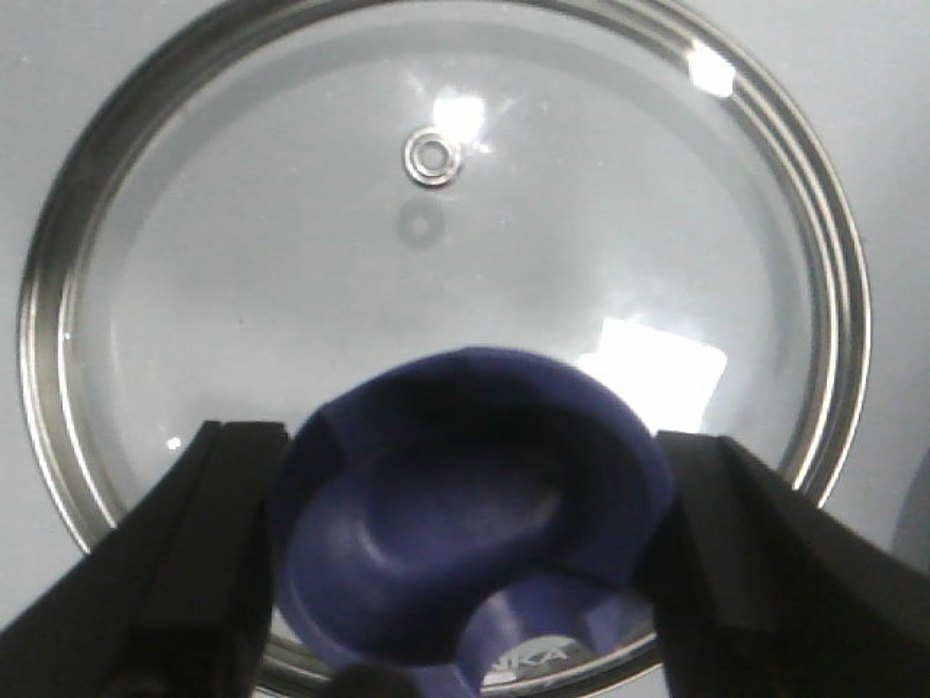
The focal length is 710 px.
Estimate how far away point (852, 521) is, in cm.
17.8
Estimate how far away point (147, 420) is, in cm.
15.8
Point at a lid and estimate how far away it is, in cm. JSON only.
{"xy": [327, 195], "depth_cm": 14.5}
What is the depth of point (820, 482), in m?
0.164
